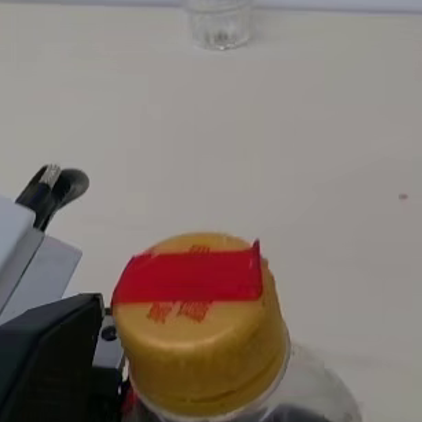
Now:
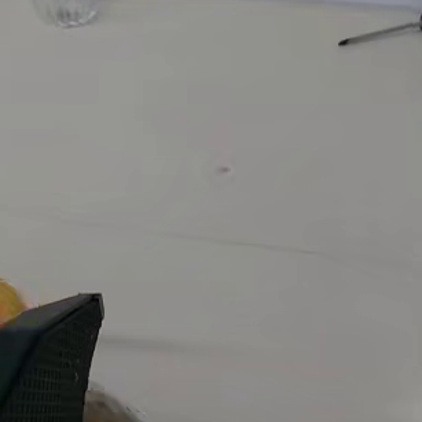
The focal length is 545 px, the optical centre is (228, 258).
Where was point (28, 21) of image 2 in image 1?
[186, 45]
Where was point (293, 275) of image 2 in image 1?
out of view
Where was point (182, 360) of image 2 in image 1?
[370, 391]
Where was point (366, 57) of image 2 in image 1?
out of view
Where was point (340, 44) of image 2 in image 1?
out of view
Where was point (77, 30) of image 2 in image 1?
[234, 52]
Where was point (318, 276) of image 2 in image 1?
out of view
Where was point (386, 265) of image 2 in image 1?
out of view
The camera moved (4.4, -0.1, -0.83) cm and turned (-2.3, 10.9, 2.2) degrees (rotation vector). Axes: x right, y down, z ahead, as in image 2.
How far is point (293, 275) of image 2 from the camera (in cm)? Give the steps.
In image 1: out of view, so can't triangulate
Depth by eye ≈ 32.1 cm
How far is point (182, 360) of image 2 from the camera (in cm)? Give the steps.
In image 1: (370, 391)
Lens distortion: small
Without the rotation = (370, 391) rotated by (2.3, -10.9, -2.2) degrees = (267, 361)
Parallax in x = 267 - 182 = 85 px
Pixels from centre = 267 - 228 = 39 px
Depth = (focal length * move right - pixels from centre * move ahead) / parallax = (545 * 4.4 - 39 * (-0.83)) / 85 = (2398 - (-32.37)) / 85 = 2430.37 / 85 = 28.6 cm
